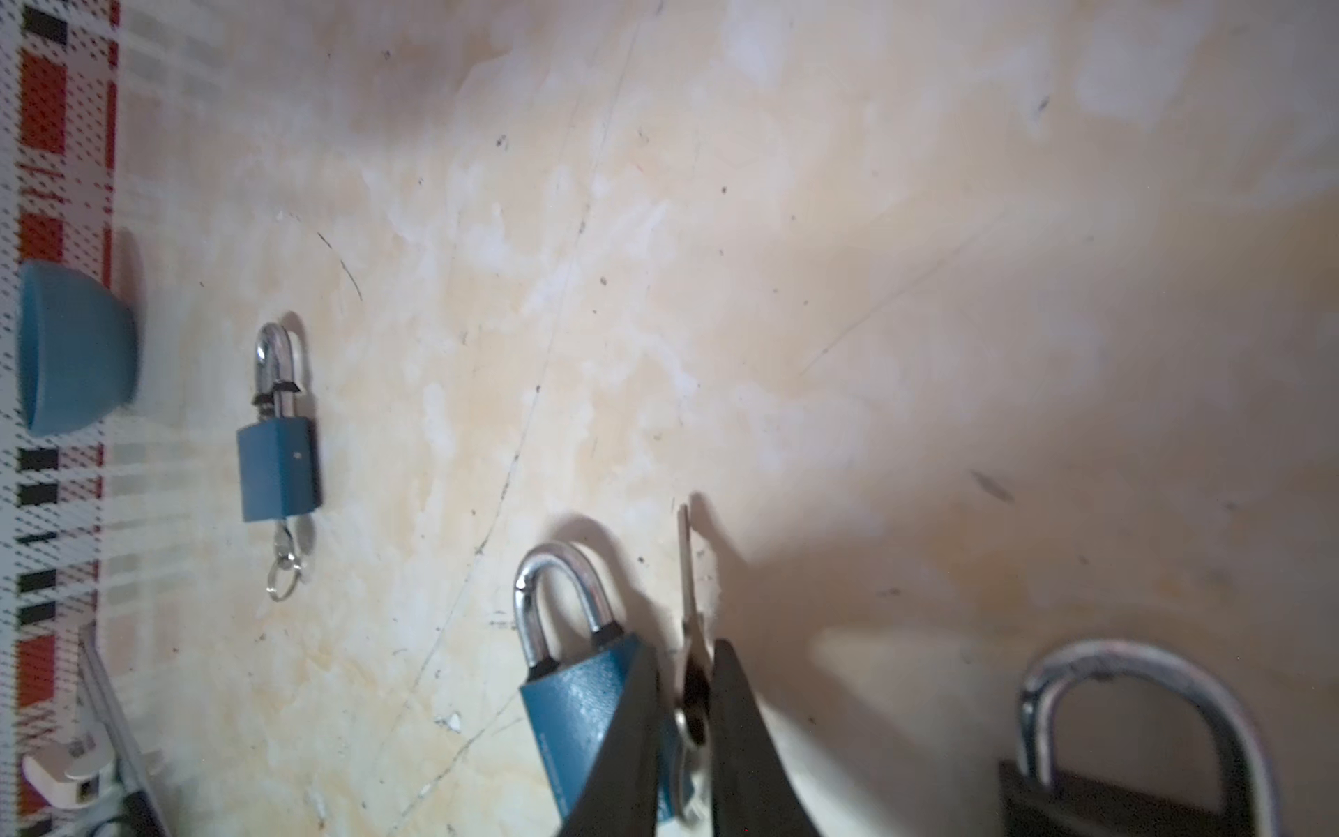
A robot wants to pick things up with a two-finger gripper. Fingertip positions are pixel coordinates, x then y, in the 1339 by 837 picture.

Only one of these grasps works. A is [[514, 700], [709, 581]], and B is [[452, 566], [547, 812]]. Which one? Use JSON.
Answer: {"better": "A", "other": "misses"}

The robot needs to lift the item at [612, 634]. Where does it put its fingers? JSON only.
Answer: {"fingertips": [[534, 490], [600, 768]]}

